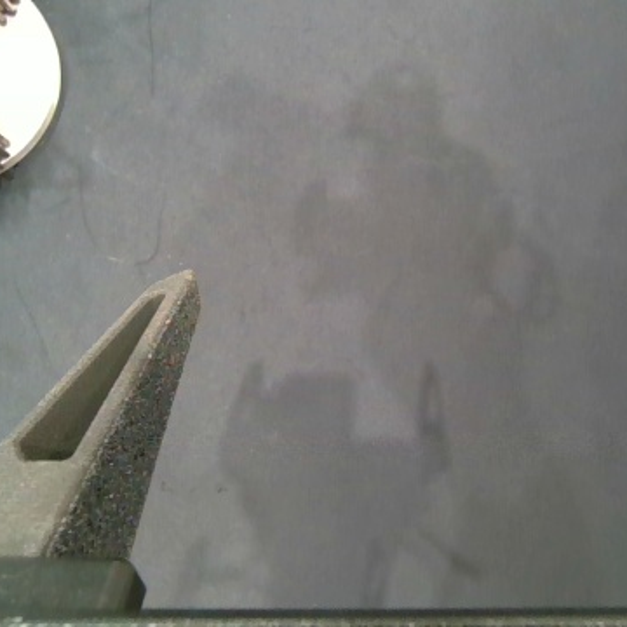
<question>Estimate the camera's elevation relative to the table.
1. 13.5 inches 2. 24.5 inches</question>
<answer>1. 13.5 inches</answer>
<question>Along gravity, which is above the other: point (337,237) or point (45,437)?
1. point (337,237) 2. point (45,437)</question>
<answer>2. point (45,437)</answer>
